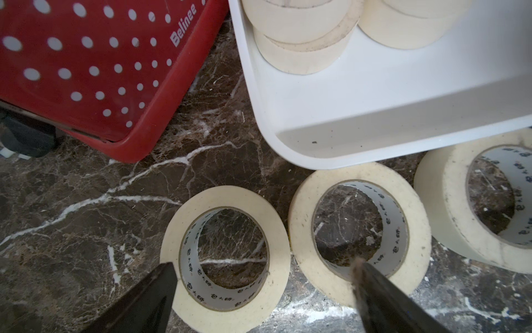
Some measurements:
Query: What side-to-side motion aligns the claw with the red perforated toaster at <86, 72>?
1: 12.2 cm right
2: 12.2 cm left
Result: 2
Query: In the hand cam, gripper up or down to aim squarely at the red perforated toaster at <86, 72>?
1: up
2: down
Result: 1
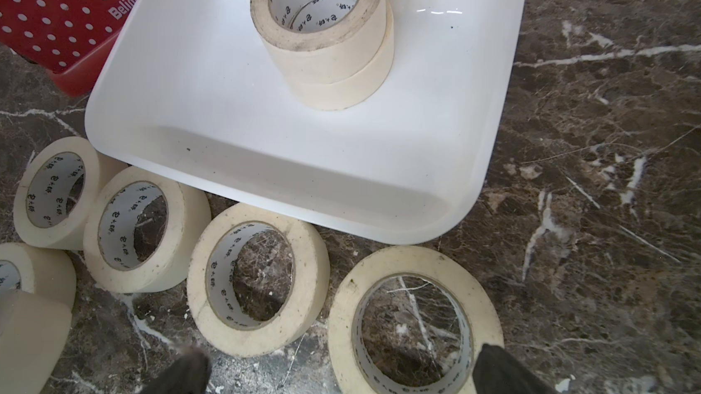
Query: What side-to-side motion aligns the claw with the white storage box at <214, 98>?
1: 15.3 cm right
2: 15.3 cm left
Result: 2
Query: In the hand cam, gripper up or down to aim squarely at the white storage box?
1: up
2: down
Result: 1
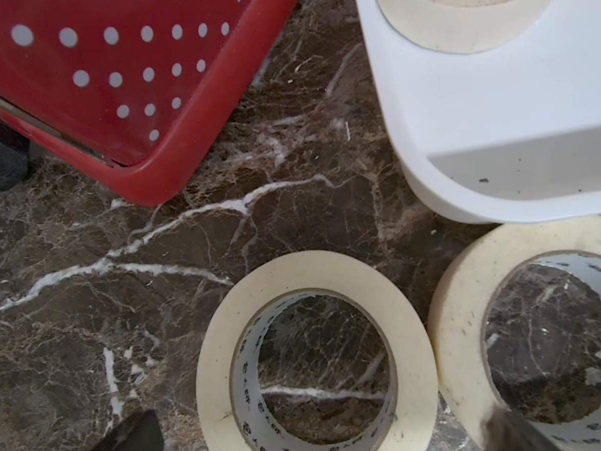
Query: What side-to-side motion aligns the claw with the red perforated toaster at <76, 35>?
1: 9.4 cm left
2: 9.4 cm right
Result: 1
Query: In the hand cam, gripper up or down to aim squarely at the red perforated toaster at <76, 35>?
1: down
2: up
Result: 2
